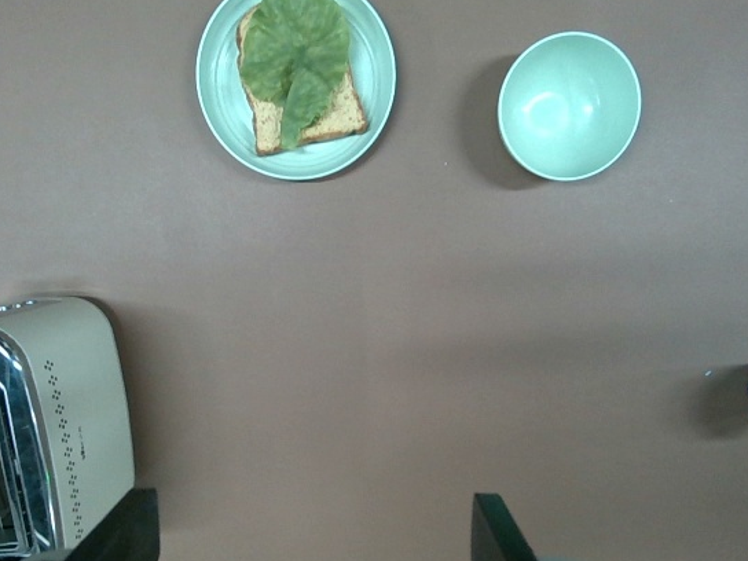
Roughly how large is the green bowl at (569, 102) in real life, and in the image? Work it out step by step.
True size: about 13.4 cm
Edge pixels: (569, 32), (569, 179)
Size in the image = 179 - 32 = 147 px
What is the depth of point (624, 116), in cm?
51.2
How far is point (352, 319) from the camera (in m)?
0.593
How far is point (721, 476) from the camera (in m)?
0.619
